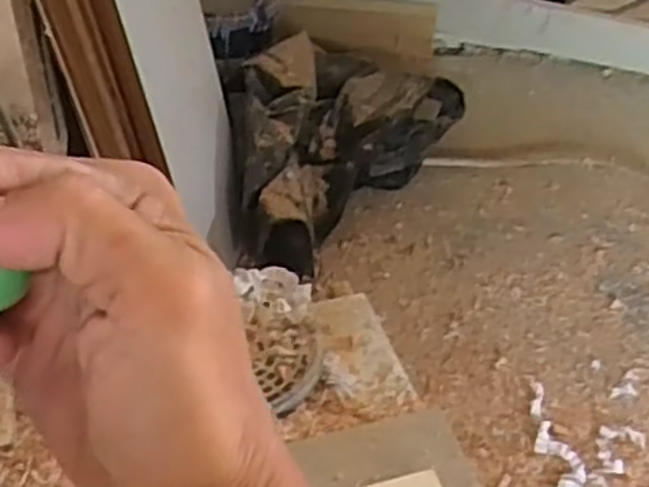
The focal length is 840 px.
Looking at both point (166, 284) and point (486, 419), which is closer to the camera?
point (166, 284)

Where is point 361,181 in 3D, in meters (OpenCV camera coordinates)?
(0.046, -0.077, 1.048)

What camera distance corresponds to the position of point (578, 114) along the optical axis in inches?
48.40

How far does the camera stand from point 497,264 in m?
0.983

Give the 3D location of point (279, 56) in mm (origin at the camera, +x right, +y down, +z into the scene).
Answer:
(-50, -206, 927)

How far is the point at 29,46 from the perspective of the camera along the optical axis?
74.9cm

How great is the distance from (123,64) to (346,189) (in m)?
0.326

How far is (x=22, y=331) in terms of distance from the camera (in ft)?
0.800

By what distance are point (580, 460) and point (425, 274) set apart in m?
0.269

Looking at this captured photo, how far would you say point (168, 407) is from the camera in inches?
7.89

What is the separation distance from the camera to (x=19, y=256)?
0.646 ft

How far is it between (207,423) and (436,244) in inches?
32.26

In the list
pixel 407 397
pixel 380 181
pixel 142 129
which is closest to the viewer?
pixel 407 397

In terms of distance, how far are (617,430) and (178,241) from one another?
2.390 feet

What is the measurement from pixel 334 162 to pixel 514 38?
490mm

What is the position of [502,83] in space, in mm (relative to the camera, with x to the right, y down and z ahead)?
(267, -240, 1267)

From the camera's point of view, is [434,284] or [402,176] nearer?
[434,284]

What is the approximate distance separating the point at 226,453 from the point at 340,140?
0.814m

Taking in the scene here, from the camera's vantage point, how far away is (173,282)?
0.649 ft

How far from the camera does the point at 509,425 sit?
0.833m

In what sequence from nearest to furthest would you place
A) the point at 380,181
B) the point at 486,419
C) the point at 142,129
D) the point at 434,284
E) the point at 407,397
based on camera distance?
the point at 407,397 < the point at 142,129 < the point at 486,419 < the point at 434,284 < the point at 380,181

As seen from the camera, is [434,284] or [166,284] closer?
[166,284]

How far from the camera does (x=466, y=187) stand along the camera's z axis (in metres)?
1.092
